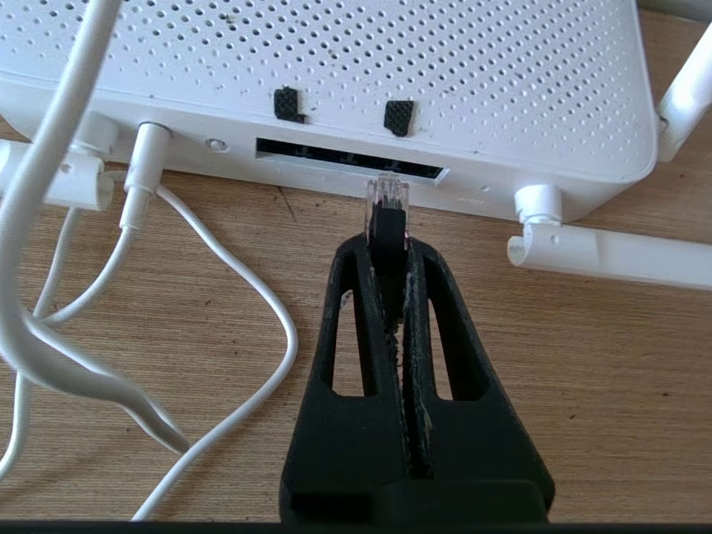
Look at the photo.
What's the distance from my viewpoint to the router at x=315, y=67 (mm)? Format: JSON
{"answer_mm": 130}
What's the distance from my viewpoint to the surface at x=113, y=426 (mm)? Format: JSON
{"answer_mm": 124}
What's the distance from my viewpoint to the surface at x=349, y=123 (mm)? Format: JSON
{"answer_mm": 128}
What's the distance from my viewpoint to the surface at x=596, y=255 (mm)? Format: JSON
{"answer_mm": 141}
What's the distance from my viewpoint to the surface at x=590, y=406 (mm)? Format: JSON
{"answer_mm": 153}
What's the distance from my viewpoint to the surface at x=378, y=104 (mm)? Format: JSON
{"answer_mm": 131}
